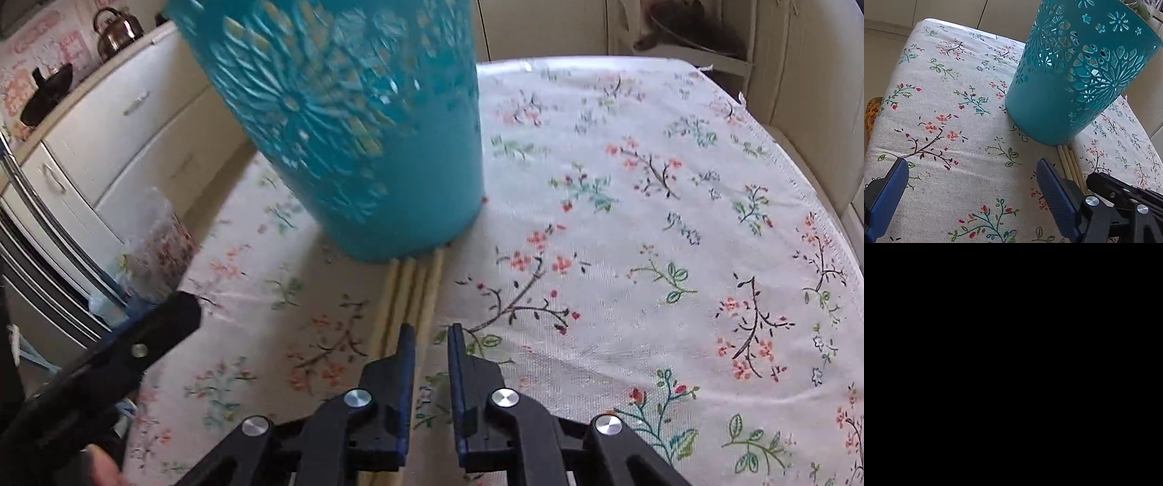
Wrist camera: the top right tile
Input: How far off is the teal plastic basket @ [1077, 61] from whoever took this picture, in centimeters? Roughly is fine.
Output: around 15 centimeters
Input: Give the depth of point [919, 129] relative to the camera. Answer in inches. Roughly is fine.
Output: around 6 inches
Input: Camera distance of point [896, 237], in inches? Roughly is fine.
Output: around 4 inches
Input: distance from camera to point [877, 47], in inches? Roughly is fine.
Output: around 31 inches
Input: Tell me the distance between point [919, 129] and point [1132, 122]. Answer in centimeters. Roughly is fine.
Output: around 43 centimeters
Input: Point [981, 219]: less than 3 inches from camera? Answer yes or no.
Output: no
